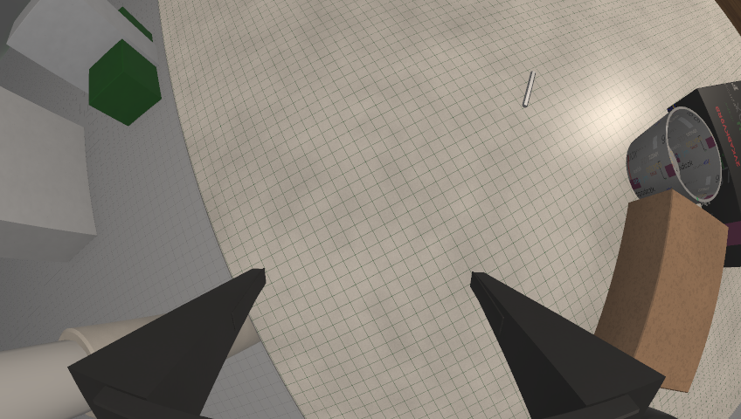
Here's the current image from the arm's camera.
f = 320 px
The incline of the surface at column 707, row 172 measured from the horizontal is 86 deg.
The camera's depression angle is 79 deg.
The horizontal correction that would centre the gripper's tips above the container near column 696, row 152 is 224 millimeters.
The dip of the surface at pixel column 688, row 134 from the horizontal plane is 86 deg.
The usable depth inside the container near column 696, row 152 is 44 millimeters.
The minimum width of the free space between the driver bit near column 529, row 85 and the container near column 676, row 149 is 89 millimeters.
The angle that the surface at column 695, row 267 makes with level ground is 0 deg.
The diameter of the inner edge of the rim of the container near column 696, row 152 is 63 millimeters.
